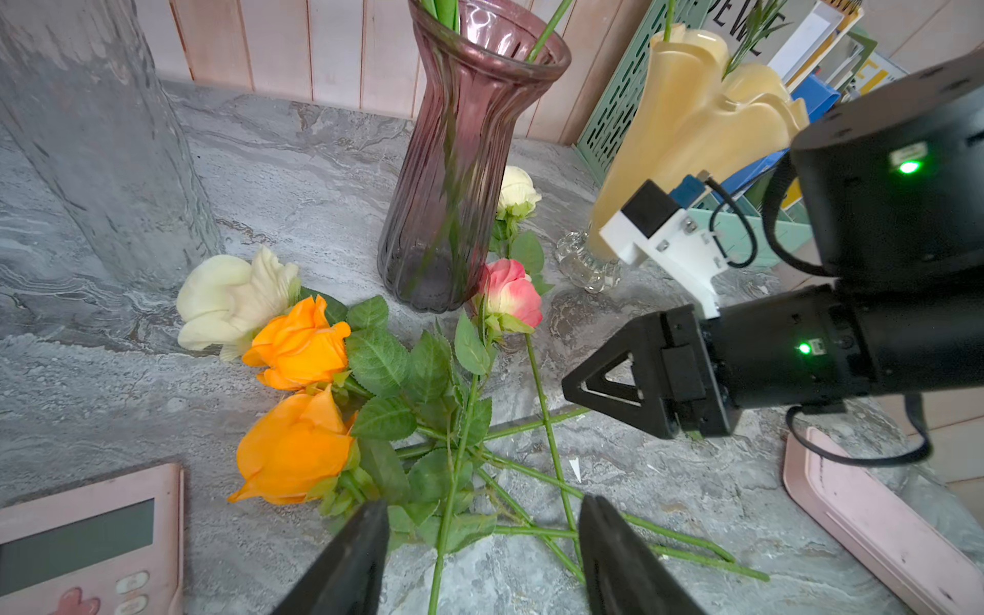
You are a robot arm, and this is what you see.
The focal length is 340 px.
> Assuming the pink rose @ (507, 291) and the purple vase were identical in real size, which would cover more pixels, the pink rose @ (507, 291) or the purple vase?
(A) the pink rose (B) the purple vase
B
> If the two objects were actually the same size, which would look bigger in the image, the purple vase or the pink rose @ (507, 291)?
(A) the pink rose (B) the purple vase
B
